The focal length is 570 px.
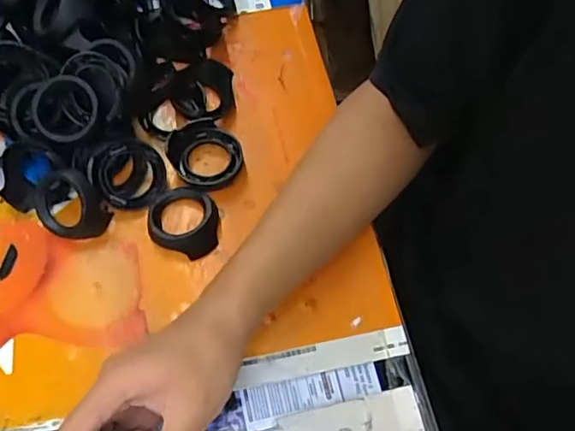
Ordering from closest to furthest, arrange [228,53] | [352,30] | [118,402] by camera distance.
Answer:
1. [118,402]
2. [228,53]
3. [352,30]

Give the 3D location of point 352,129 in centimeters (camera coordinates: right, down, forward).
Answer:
(5.4, -7.1, 47.0)

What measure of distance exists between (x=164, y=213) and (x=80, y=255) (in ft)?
0.262

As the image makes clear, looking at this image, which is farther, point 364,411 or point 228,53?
point 228,53

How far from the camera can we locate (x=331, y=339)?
1.542ft

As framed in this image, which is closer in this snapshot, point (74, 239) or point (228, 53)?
point (74, 239)

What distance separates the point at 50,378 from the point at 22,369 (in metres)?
0.024

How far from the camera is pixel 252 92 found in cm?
56.5

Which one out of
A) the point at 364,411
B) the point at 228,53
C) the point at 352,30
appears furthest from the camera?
the point at 352,30

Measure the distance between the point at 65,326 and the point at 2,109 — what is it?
7.76 inches

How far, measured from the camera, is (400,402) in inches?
17.87

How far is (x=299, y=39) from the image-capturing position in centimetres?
59.3

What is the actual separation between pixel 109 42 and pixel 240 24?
15.7cm

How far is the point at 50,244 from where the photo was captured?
0.494 m

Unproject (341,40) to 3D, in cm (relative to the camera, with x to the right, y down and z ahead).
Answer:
(8.5, -27.4, 89.1)

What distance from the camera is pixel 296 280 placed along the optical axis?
444 millimetres

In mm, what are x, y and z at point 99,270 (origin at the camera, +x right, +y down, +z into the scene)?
(-161, 47, 487)

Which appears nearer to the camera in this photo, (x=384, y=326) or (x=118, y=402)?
(x=118, y=402)

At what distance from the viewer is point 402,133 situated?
1.567 feet

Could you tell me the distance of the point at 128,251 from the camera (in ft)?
1.628

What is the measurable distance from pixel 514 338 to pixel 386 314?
101 millimetres

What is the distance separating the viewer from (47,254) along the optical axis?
489 millimetres

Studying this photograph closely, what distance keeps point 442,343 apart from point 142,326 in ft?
0.922
